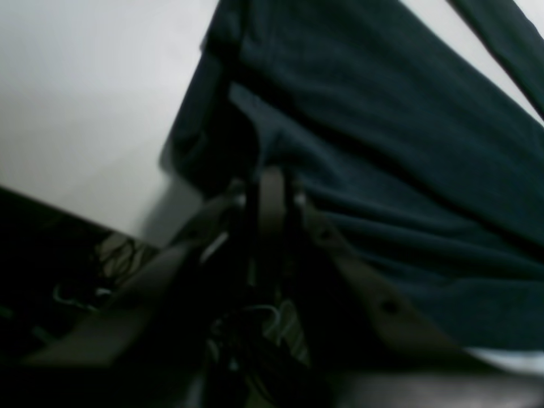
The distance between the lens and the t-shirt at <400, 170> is twenty-one centimetres.
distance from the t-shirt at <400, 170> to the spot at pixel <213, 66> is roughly fourteen centimetres
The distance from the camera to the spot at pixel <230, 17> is eighteen centimetres.
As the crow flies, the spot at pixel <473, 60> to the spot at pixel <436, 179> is fourteen centimetres.
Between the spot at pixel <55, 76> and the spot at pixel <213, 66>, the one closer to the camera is the spot at pixel <55, 76>.
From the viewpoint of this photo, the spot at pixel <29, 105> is fourteen centimetres away.
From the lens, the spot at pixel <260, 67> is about seventeen centimetres away.
